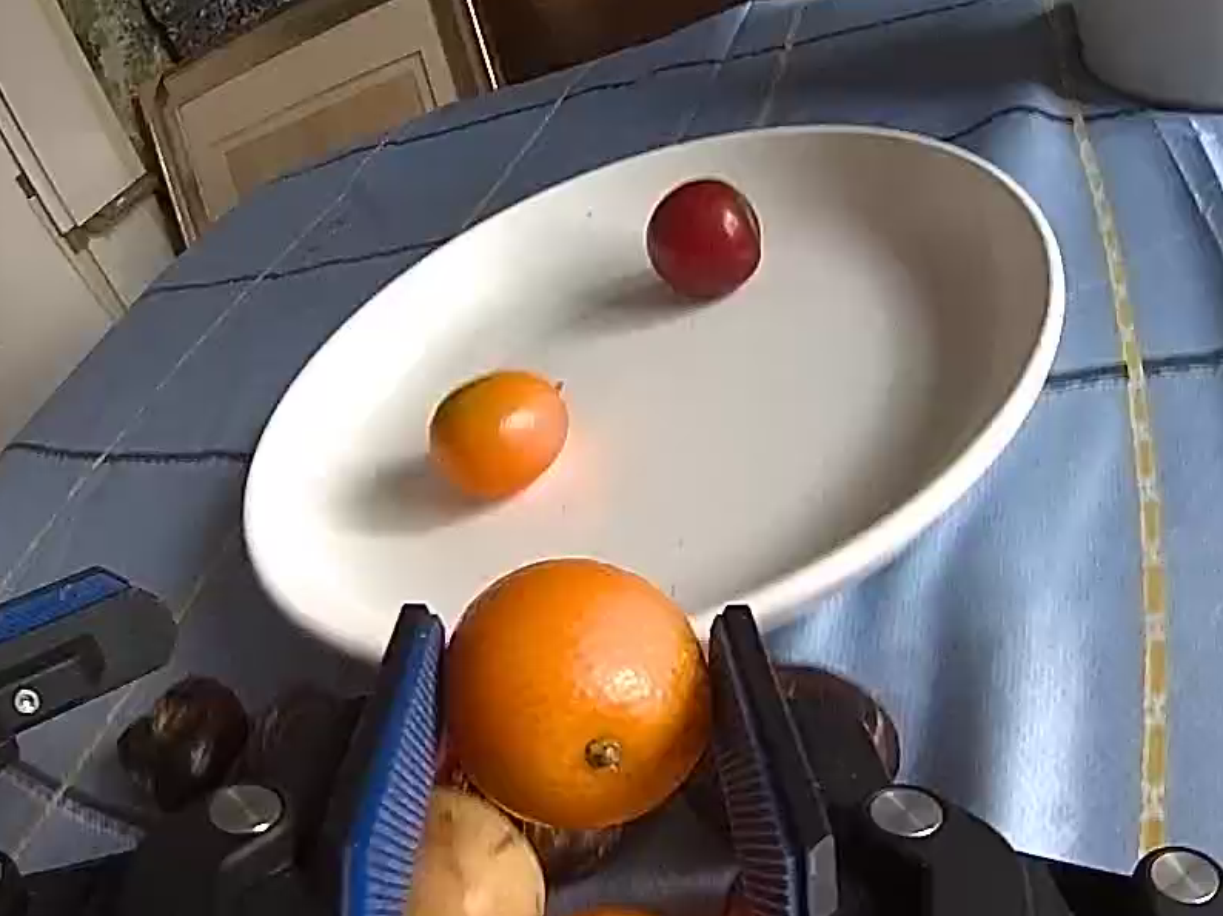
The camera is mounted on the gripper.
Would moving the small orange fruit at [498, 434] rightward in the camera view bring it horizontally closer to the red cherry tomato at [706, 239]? yes
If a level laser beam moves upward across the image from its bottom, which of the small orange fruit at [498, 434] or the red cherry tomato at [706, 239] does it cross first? the small orange fruit
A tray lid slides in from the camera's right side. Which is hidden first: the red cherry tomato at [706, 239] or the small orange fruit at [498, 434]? the red cherry tomato
